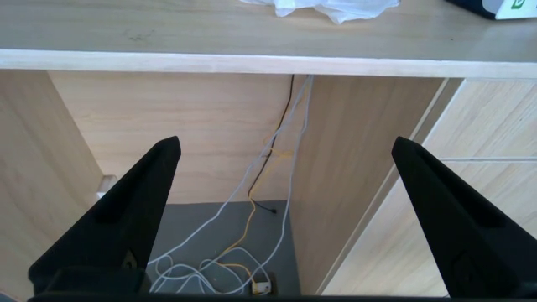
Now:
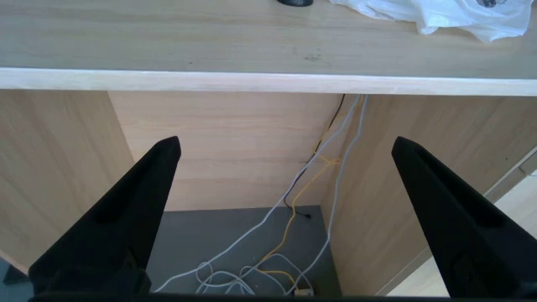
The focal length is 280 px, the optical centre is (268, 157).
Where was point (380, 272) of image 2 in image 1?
[322, 264]
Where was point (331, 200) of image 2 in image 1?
[292, 194]
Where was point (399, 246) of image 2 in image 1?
[334, 237]
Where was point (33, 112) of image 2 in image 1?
out of view
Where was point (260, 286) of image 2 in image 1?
[218, 279]
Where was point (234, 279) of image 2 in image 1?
[192, 272]
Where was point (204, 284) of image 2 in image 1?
[162, 277]
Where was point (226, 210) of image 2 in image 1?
[192, 203]
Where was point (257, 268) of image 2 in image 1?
[217, 261]
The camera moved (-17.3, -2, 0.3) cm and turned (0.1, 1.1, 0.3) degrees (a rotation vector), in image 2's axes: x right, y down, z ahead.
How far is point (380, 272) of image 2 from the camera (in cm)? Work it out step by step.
Same point in image 1: (322, 264)
Lens distortion: small
Corrected for the turn = (322, 264) rotated by (-0.1, -1.1, -0.3) degrees = (317, 264)
Shift in x = 317 − 380 = -63 px
Pixels from centre = 317 − 268 = 49 px
Depth = (focal length × move right − pixels from centre × move ahead) ÷ shift = (280 × (-17.3) − 49 × 0.3) ÷ (-63) = (-4844 − 14.7) ÷ (-63) = -4858.7 ÷ (-63) = 77.1 cm
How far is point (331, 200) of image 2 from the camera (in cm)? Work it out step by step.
Same point in image 1: (292, 194)
Lens distortion: small
Corrected for the turn = (292, 194) rotated by (-0.1, -1.1, -0.3) degrees = (287, 194)
Shift in x = 287 − 331 = -44 px
Pixels from centre = 287 − 268 = 19 px
Depth = (focal length × move right − pixels from centre × move ahead) ÷ shift = (280 × (-17.3) − 19 × 0.3) ÷ (-44) = (-4844 − 5.7) ÷ (-44) = -4849.7 ÷ (-44) = 110.2 cm
